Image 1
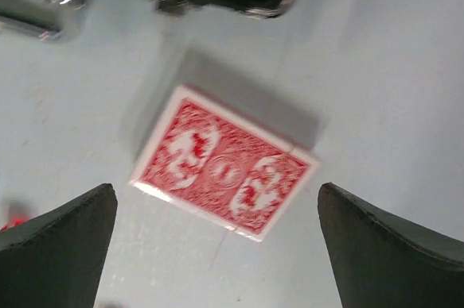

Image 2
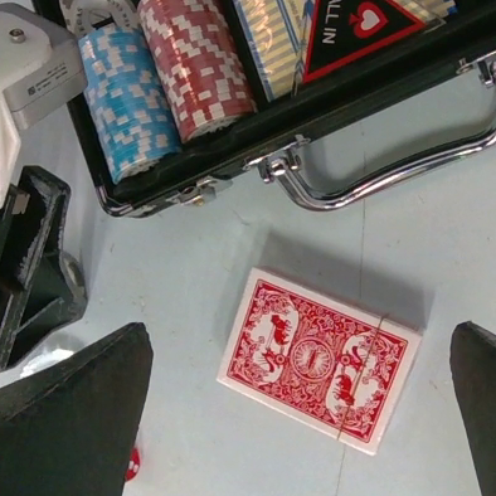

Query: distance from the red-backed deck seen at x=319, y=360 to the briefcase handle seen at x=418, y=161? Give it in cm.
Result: approximately 10.6 centimeters
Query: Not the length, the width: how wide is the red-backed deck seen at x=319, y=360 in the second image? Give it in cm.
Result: approximately 8.9 centimeters
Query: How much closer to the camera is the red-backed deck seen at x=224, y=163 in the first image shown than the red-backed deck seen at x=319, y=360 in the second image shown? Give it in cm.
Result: 7.4 centimeters
